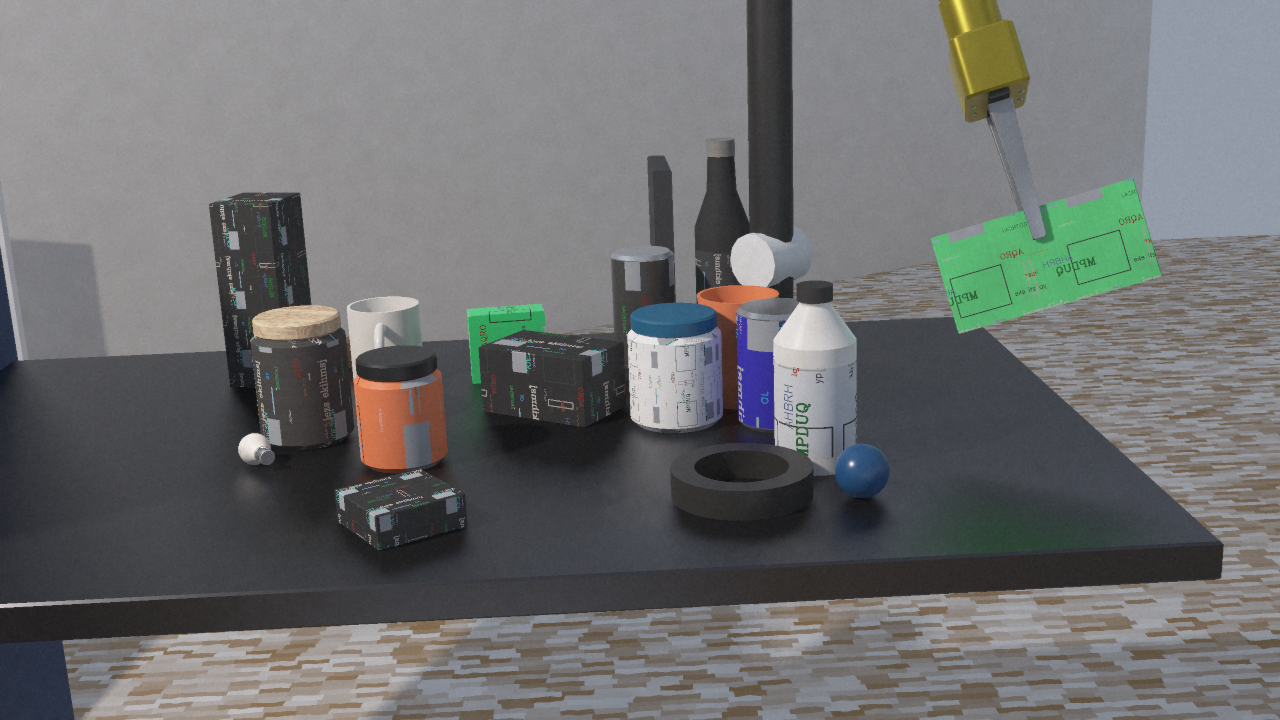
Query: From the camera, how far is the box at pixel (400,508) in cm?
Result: 109 centimetres.
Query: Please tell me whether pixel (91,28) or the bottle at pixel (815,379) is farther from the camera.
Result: Pixel (91,28).
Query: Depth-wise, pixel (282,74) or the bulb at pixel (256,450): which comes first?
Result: The bulb at pixel (256,450).
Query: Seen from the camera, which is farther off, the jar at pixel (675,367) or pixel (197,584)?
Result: The jar at pixel (675,367).
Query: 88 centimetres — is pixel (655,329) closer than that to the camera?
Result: Nope.
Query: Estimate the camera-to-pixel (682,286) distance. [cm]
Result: 521 centimetres.
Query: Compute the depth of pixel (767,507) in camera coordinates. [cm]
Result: 111 centimetres.
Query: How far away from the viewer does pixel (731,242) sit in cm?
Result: 153 centimetres.
